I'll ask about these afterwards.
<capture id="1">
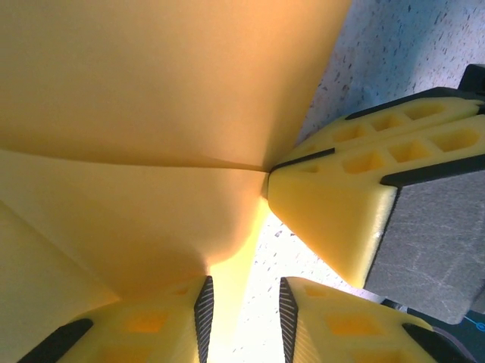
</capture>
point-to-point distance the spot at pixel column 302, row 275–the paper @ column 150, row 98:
13 cm.
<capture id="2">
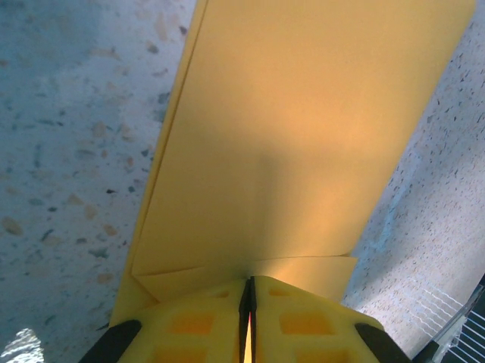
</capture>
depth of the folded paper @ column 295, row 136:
8 cm.
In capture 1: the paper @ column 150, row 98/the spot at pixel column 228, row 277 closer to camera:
The paper @ column 150, row 98.
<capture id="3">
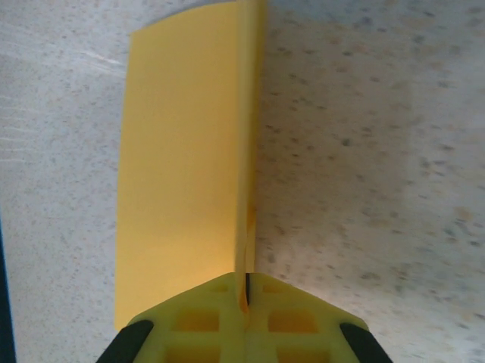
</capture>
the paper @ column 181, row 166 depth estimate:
17 cm.
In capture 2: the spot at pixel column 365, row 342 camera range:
6 cm.
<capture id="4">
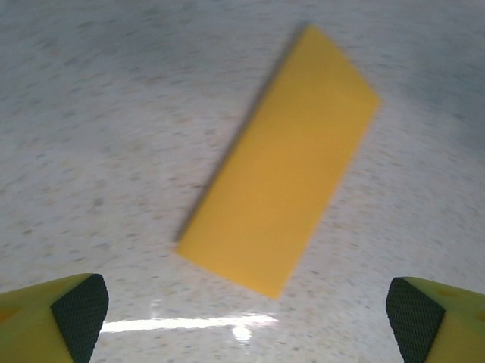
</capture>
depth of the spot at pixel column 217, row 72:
20 cm.
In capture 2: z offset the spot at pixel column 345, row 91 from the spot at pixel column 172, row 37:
3 cm.
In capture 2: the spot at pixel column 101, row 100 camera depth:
5 cm.
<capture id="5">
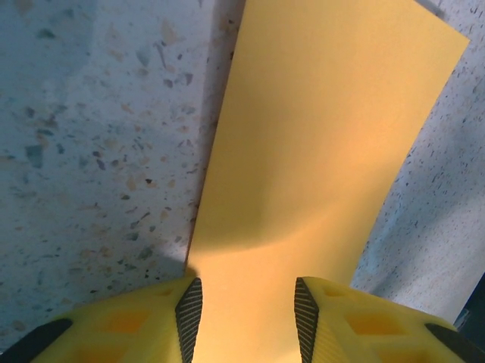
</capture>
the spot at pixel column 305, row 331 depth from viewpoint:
8 cm.
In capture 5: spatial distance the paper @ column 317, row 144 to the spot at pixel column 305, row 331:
6 cm.
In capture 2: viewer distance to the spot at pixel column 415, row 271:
21 cm.
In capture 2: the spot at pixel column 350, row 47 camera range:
8 cm.
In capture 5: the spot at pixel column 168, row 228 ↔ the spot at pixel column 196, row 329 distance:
4 cm.
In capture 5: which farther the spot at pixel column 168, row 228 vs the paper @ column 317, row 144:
The paper @ column 317, row 144.
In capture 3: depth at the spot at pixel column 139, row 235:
20 cm.
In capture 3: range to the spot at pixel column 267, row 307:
7 cm.
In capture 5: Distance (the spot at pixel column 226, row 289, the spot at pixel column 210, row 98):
7 cm.
